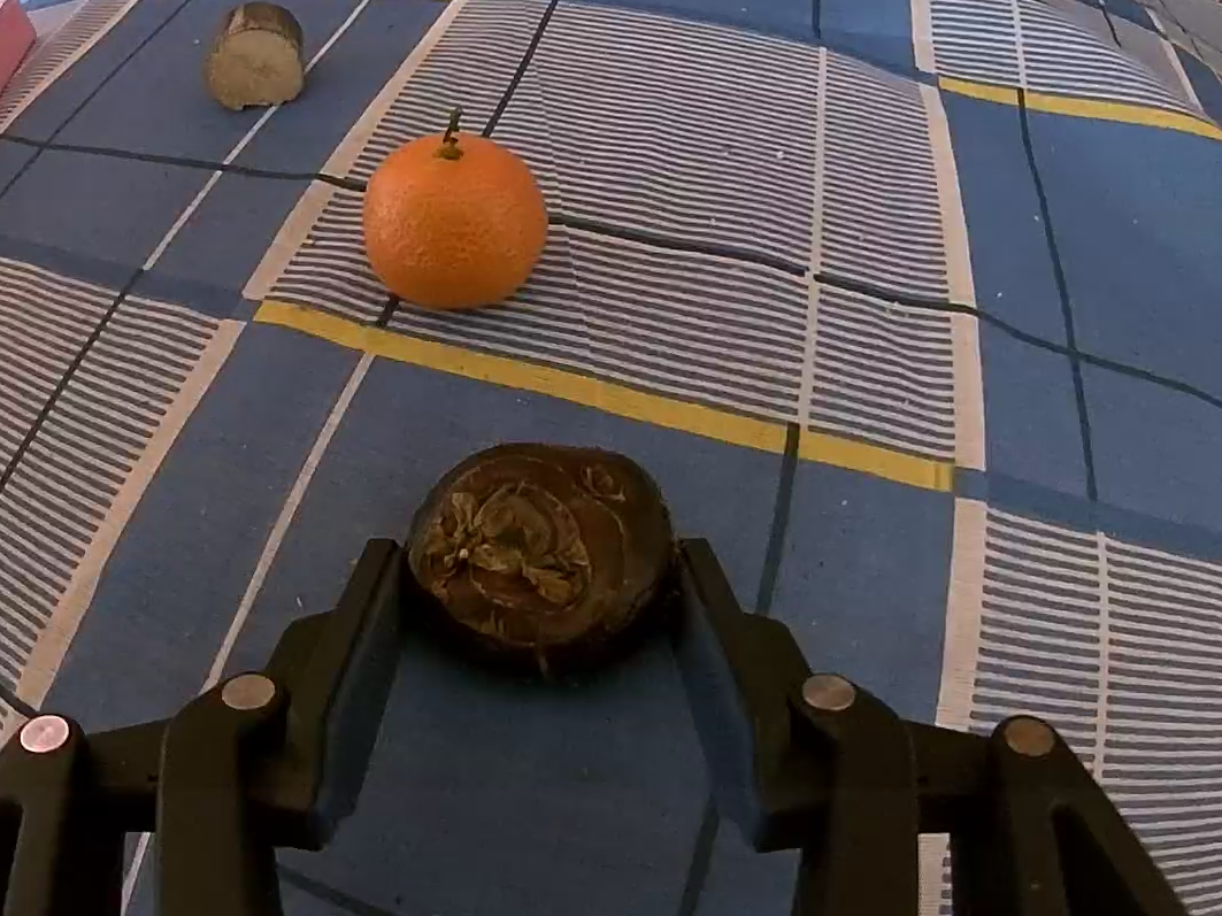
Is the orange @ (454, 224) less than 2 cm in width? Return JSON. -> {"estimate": false}
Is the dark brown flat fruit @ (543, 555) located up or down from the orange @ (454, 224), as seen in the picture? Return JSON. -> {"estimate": "down"}
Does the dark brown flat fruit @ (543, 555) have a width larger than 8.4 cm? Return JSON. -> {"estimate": false}
